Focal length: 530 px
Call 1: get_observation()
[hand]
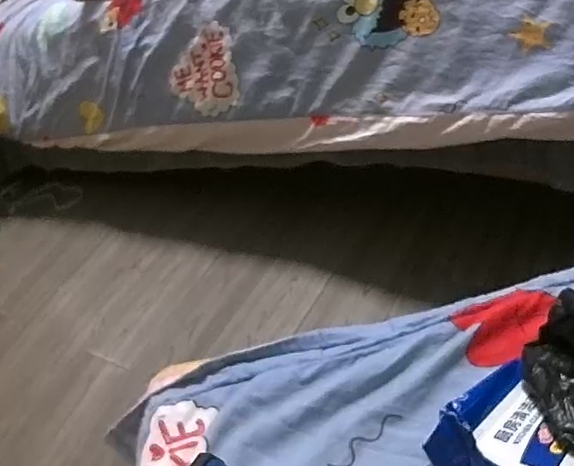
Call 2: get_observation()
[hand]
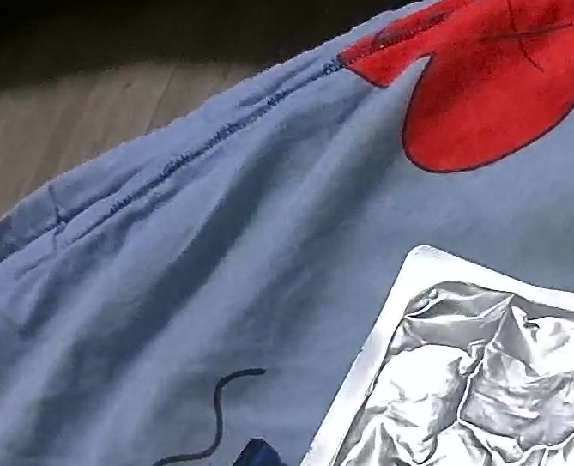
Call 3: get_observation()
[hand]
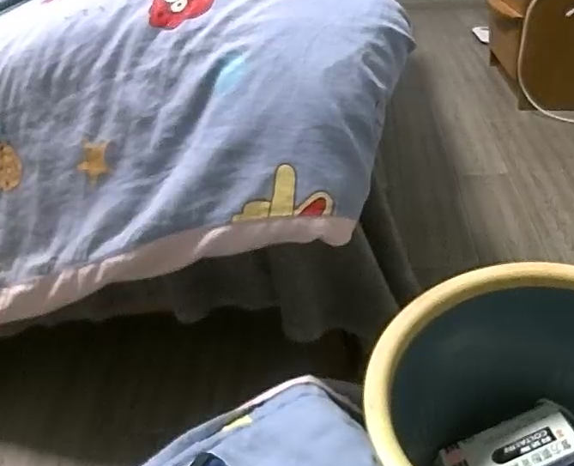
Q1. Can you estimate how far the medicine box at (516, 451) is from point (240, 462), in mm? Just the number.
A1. 262

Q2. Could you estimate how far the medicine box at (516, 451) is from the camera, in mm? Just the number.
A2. 424

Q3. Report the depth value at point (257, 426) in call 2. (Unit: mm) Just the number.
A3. 123

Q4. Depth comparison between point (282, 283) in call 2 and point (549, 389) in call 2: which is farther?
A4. point (282, 283) in call 2

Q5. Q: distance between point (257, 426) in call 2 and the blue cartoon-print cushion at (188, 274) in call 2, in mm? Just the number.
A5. 43

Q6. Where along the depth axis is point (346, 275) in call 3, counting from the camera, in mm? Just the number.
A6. 565

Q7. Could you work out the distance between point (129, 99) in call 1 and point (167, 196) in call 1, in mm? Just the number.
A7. 273

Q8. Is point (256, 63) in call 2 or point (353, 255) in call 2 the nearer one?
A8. point (353, 255) in call 2

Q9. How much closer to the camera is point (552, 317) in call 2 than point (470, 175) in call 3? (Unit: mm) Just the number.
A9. 976

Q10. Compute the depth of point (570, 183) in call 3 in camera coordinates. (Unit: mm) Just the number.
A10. 983

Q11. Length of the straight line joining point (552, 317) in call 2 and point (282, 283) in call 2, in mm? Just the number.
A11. 66

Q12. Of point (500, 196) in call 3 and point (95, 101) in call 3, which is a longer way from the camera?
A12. point (500, 196) in call 3

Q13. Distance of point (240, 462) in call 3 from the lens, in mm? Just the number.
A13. 343

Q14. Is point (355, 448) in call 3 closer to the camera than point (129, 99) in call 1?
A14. Yep.

